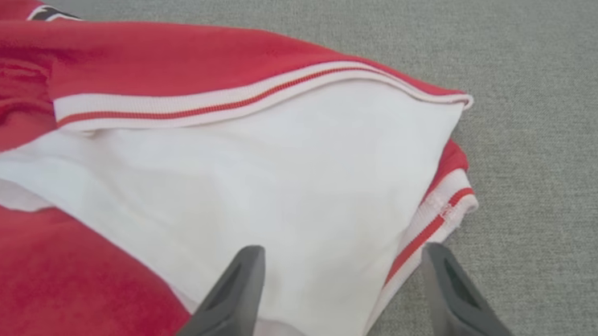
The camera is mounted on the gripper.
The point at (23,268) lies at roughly 11.6 centimetres from the camera.
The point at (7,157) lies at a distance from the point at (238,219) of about 8.0 centimetres.
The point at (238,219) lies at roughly 14.1 centimetres from the camera.
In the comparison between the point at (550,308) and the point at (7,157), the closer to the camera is the point at (550,308).
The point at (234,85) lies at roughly 17.6 centimetres from the camera.
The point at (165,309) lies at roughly 12.1 centimetres from the camera.
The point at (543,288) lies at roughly 12.6 centimetres from the camera.
